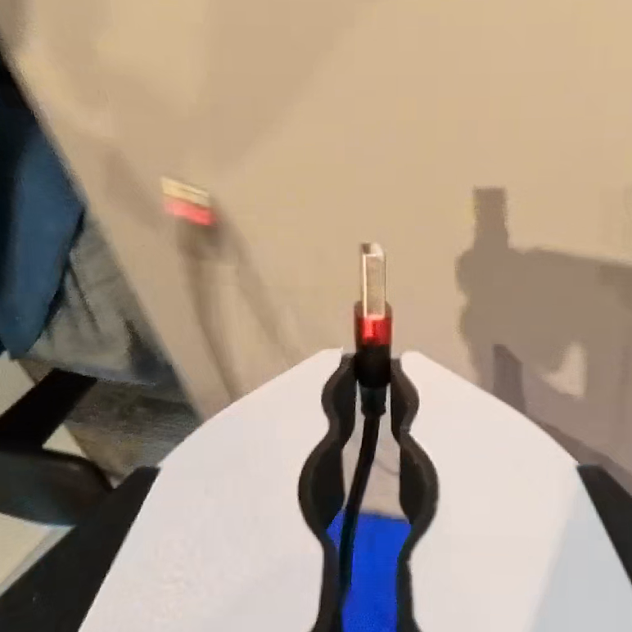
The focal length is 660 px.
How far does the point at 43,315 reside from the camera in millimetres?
534

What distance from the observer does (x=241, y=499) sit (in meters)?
0.088

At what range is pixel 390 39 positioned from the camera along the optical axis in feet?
0.591

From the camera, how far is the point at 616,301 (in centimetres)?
18.6

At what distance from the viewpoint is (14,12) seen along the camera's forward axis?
24.0 centimetres

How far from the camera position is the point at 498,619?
67 millimetres

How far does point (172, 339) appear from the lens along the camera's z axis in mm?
305
